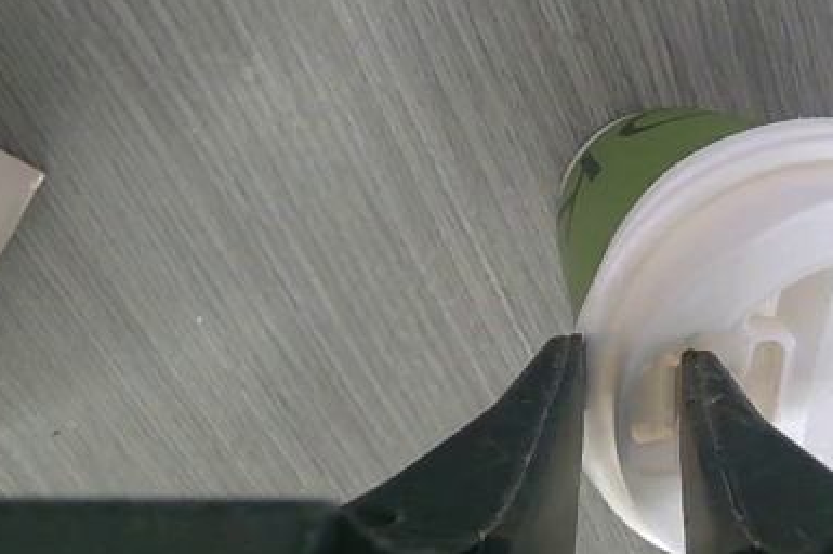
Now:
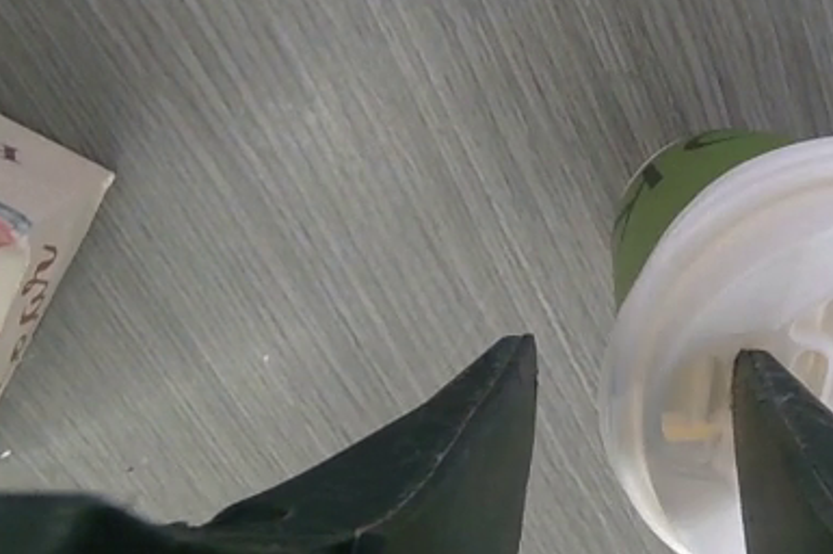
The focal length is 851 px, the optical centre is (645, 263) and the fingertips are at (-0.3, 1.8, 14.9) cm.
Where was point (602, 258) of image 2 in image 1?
[548, 225]
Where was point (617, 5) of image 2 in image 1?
out of view
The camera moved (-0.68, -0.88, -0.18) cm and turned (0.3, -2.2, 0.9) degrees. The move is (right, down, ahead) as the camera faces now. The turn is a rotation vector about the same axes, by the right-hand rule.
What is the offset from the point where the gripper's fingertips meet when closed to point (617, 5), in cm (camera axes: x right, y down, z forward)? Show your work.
Match in image 1: out of view, so can't triangulate
Depth by eye ≈ 23.2 cm
Right of the camera = (x - centre x) · depth / focal length = (617 - 645) · 23.2 / 851 = -0.8 cm
Down from the camera = (y - centre y) · depth / focal length = (5 - 263) · 23.2 / 851 = -7.0 cm
From the fingertips = (right, down, depth) - fingertips = (-0.8, -7.0, 23.2) - (-0.3, 1.8, 14.9) = (-0.5, -8.8, 8.3) cm
Between the fingers? no
